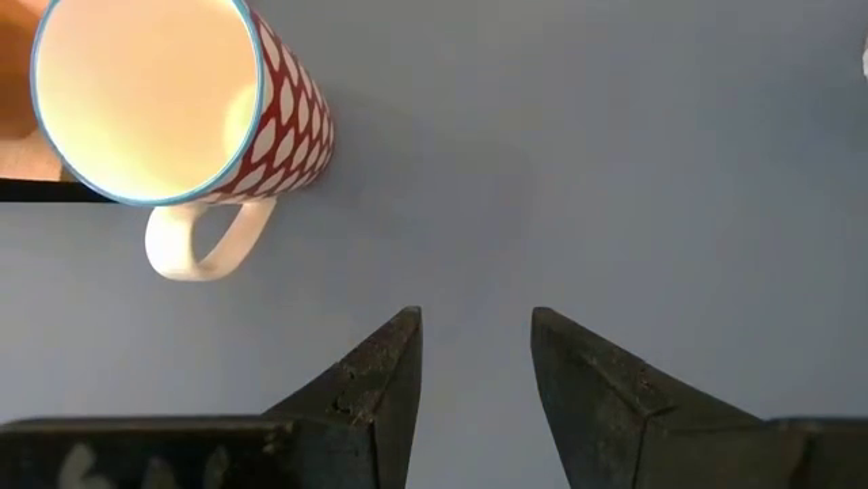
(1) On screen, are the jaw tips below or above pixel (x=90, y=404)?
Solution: Above.
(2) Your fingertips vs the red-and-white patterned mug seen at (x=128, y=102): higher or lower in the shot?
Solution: Lower.
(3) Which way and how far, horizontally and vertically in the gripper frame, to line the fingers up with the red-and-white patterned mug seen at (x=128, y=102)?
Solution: Left 11.3cm, up 5.2cm.
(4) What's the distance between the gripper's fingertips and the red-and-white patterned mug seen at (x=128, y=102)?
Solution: About 13.6cm.
